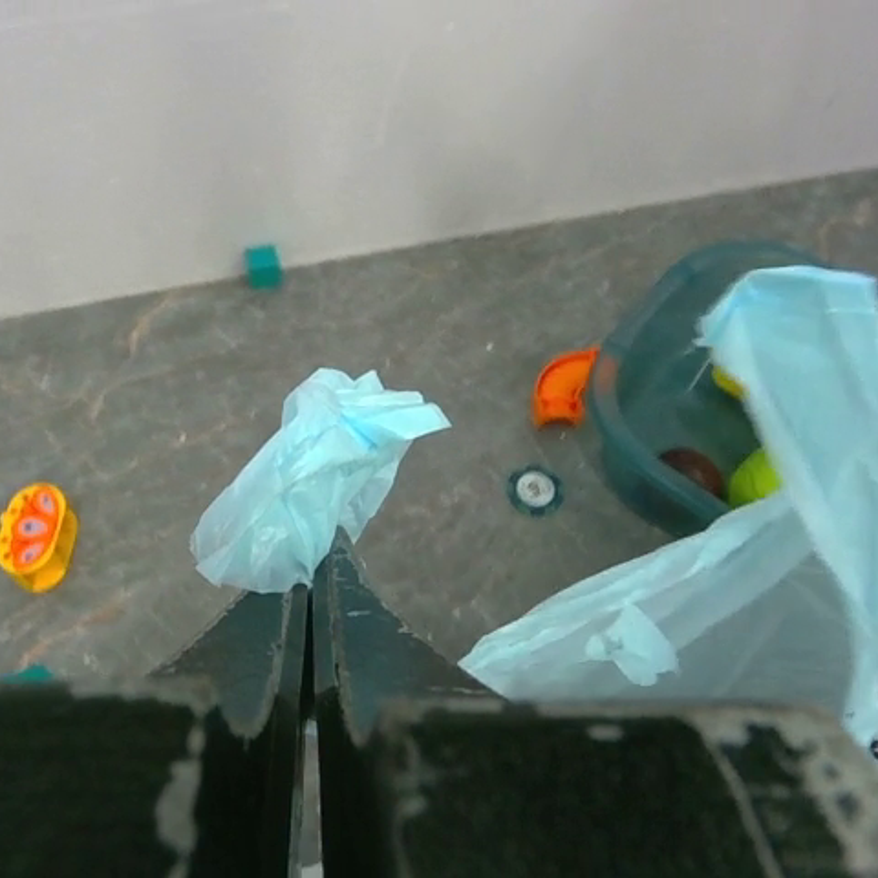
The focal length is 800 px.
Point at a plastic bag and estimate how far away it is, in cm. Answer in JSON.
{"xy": [308, 489], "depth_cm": 11.6}
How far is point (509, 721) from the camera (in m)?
0.033
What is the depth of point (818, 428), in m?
0.203
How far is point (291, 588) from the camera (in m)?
0.111
